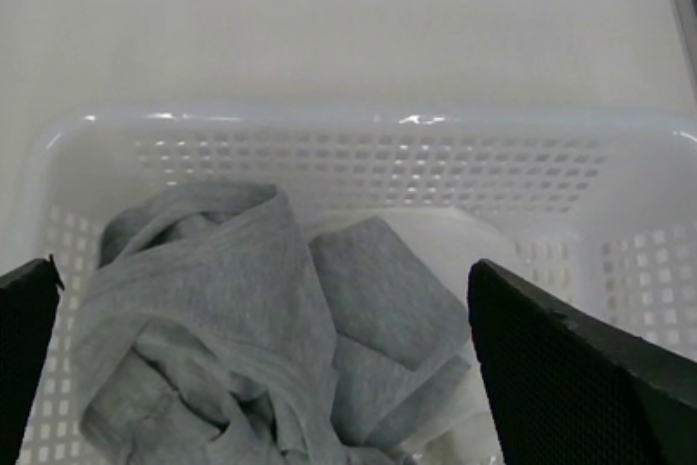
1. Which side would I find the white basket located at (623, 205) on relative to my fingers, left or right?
Right
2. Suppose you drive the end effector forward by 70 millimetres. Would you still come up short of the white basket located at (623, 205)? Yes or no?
Yes
